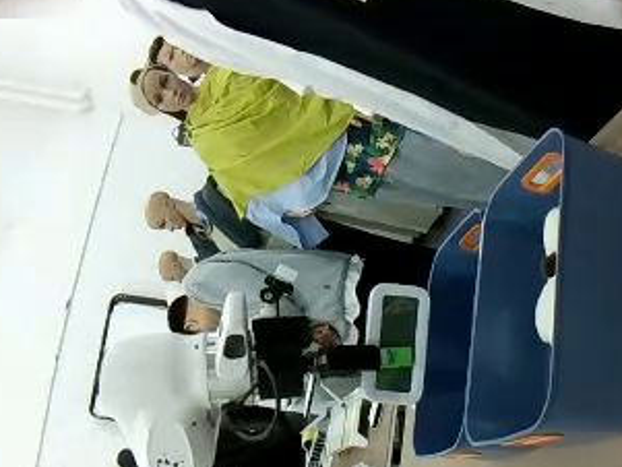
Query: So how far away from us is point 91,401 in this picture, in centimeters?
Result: 446.9 cm
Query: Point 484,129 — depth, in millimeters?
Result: 835 mm
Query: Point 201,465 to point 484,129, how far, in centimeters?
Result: 49.5 cm
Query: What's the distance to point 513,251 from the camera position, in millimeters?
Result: 787 mm
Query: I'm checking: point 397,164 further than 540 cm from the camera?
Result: no
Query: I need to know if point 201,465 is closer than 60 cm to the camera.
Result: no
